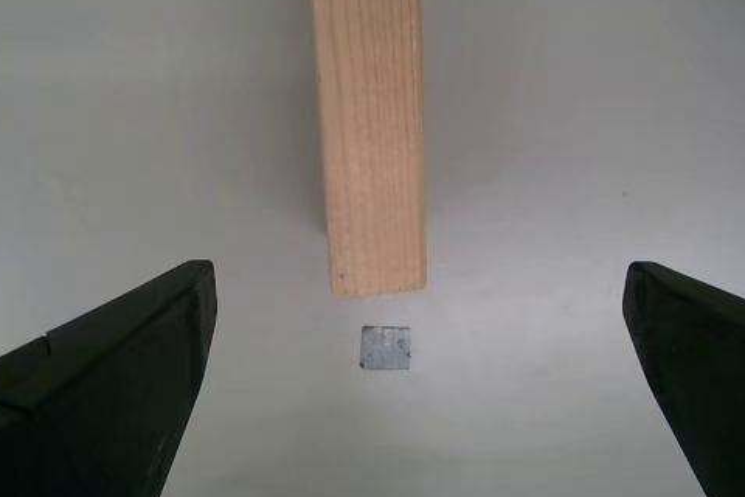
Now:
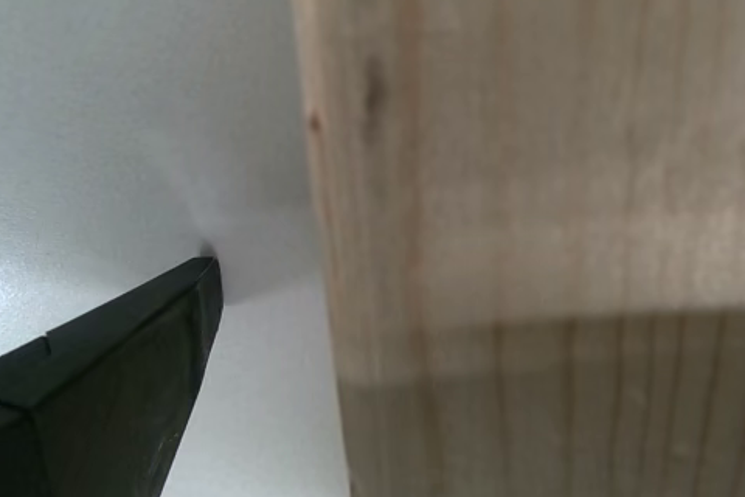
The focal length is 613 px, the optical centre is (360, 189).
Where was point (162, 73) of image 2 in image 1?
[248, 28]
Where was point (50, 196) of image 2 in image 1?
[197, 78]
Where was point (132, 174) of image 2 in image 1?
[231, 69]
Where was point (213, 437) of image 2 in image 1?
[251, 203]
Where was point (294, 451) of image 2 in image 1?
[288, 212]
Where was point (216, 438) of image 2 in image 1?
[252, 204]
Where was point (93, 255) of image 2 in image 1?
[210, 105]
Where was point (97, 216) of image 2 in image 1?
[214, 87]
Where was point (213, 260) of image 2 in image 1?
on the gripper
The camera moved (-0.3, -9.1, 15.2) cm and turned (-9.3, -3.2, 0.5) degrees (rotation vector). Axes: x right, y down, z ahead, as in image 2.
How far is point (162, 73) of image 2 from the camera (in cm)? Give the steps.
Match in image 1: (248, 28)
Lens distortion: small
Corrected for the turn = (248, 28) rotated by (9.3, 3.2, -0.5) degrees = (276, -81)
Shift in y = -81 - 73 = -154 px
Pixels from centre = -81 - 189 = -270 px
Depth = (focal length * move down - pixels from centre * move ahead) / shift = (613 * (-9.1) - (-270) * 15.2) / (-154) = (-5578.3 - (-4104)) / (-154) = -1474.3 / (-154) = 9.6 cm
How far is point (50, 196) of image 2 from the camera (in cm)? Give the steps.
Match in image 1: (197, 78)
Lens distortion: small
Corrected for the turn = (197, 78) rotated by (9.3, 3.2, -0.5) degrees = (226, -25)
Shift in y = -25 - 196 = -221 px
Pixels from centre = -25 - 189 = -214 px
Depth = (focal length * move down - pixels from centre * move ahead) / shift = (613 * (-9.1) - (-214) * 15.2) / (-221) = (-5578.3 - (-3252.8)) / (-221) = -2325.5 / (-221) = 10.5 cm
